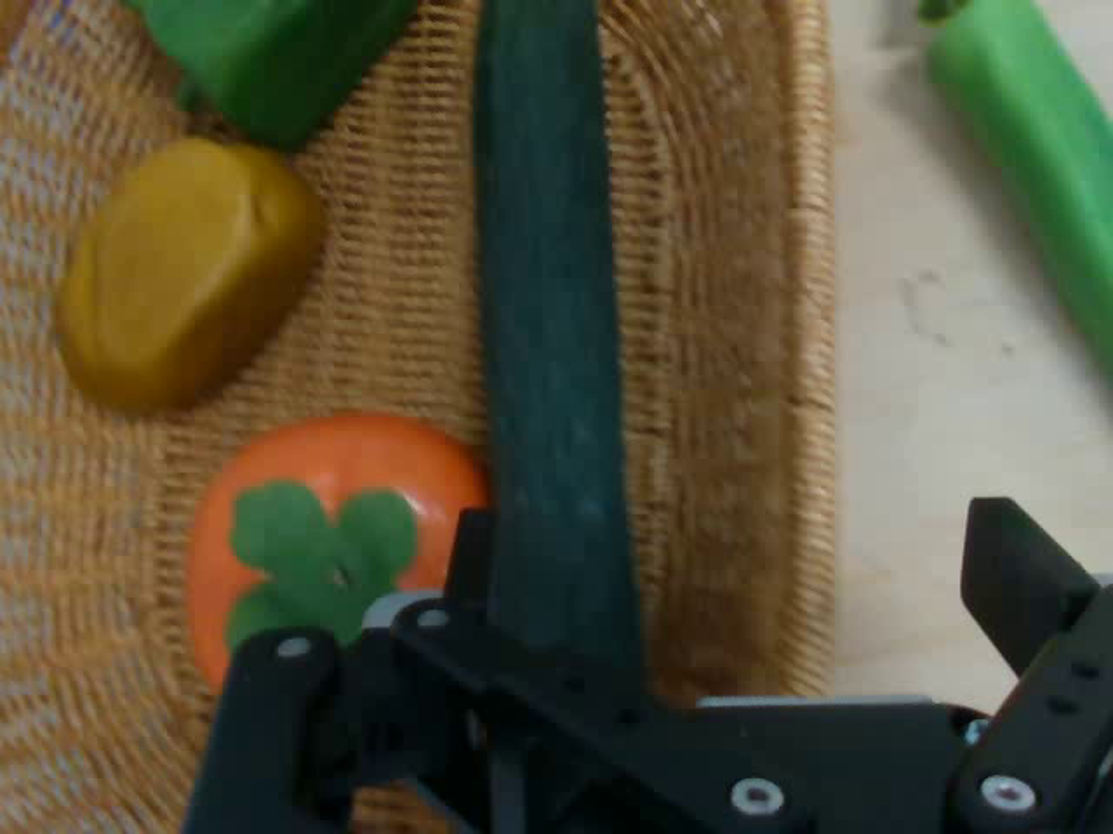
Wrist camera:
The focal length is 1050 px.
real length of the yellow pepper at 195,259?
About 8.6cm
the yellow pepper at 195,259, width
About 5.8cm
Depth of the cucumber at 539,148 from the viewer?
About 28.4cm
